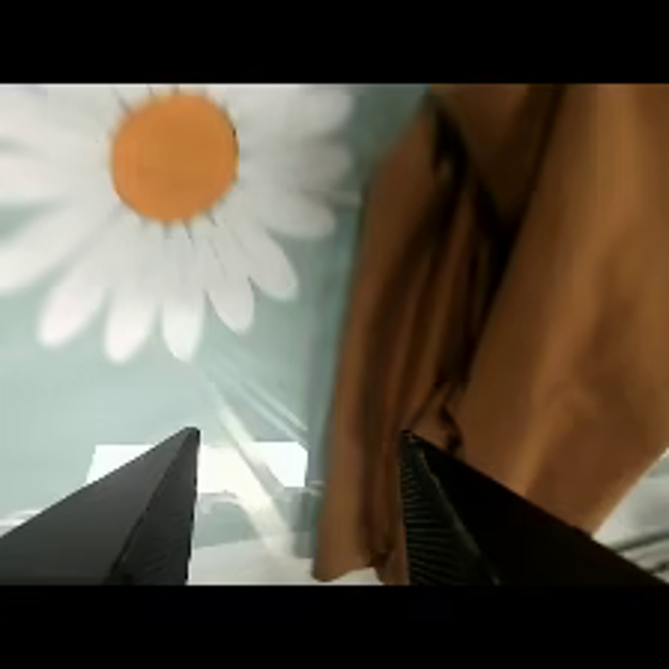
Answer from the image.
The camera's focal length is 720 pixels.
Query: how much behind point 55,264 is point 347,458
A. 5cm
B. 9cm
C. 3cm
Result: B
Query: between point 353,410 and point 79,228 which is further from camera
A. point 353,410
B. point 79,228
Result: A
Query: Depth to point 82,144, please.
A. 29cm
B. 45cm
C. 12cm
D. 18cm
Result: D
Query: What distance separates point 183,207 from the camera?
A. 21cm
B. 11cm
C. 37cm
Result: A
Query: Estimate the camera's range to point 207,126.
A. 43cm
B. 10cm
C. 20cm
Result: C
